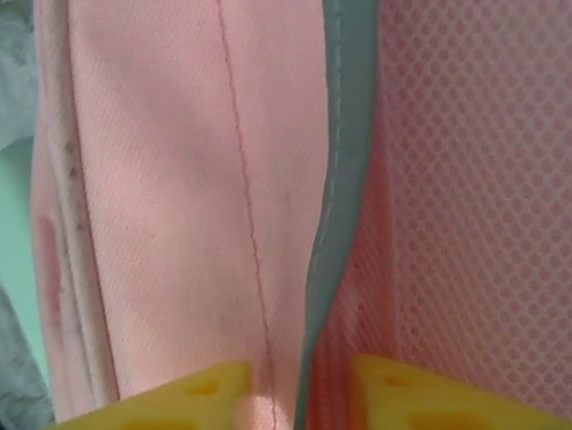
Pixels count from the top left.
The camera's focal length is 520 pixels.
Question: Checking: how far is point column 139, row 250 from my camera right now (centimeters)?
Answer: Point column 139, row 250 sits 12.9 centimeters from the camera.

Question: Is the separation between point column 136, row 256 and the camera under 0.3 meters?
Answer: yes

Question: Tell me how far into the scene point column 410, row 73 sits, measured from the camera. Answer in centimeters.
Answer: Point column 410, row 73 has a depth from the camera of 8.3 centimeters.

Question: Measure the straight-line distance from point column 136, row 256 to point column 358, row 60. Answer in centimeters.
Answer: The segment joining point column 136, row 256 and point column 358, row 60 has a length of 7.8 centimeters.

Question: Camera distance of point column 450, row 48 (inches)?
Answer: Point column 450, row 48 is at a depth of 3.1 inches.

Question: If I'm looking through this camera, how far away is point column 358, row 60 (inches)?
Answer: From the lens, point column 358, row 60 is about 3.1 inches away.

